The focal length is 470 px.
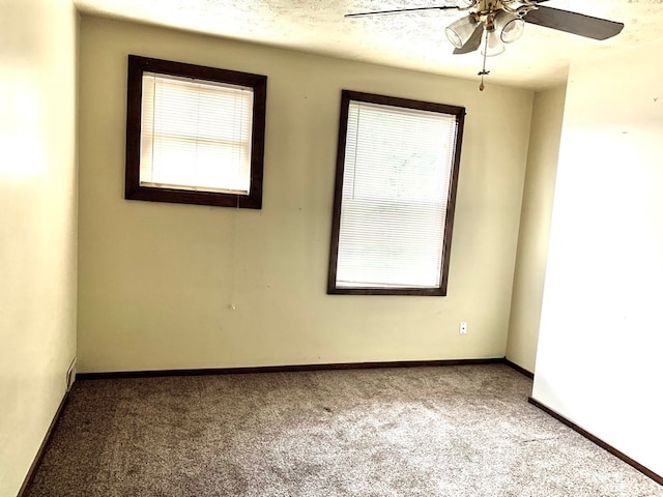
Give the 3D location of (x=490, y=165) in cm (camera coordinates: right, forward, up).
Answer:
(146, 427, 76)

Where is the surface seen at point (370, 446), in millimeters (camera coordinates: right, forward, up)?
(234, 2809, -1196)

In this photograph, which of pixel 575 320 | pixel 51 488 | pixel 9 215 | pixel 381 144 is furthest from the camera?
pixel 381 144

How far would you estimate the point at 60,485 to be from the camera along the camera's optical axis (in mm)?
2258

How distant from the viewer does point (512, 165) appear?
14.2 feet

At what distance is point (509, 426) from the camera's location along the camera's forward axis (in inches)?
125

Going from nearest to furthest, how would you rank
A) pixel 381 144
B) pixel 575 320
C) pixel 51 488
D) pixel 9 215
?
pixel 9 215, pixel 51 488, pixel 575 320, pixel 381 144

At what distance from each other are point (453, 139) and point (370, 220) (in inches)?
41.7

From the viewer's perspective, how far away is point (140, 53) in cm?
334

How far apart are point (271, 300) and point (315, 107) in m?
1.61

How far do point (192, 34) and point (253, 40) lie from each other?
1.45 feet

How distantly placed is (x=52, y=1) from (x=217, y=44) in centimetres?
125

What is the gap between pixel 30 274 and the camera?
209 centimetres

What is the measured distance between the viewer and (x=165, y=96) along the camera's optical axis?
342 centimetres

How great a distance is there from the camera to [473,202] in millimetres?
4262

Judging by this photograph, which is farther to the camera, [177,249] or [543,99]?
[543,99]

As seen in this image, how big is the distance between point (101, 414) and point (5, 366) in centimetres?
137

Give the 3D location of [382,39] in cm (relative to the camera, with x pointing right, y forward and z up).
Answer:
(36, 324, 145)

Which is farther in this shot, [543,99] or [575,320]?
[543,99]

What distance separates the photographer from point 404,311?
4.20 m

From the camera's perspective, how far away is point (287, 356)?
12.8 ft

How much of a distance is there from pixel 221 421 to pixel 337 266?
1559 mm

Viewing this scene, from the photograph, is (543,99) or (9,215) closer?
(9,215)
